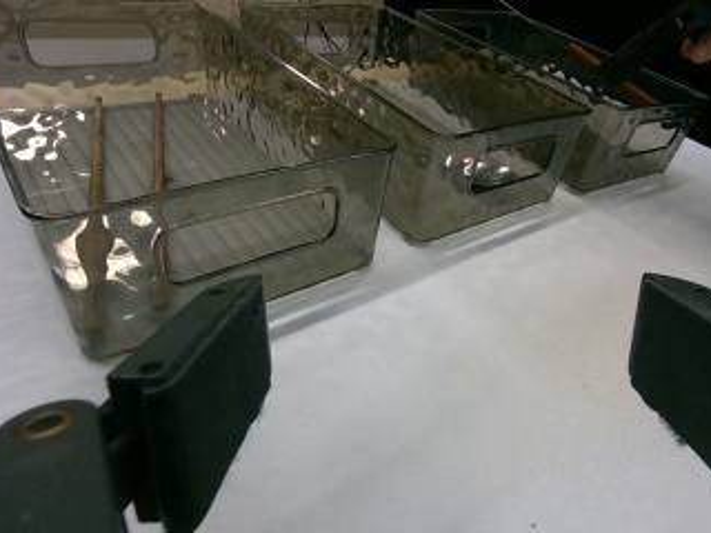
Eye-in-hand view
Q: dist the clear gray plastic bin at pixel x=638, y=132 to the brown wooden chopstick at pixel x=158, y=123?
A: 37.5cm
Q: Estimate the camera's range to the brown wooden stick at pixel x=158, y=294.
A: 19.8cm
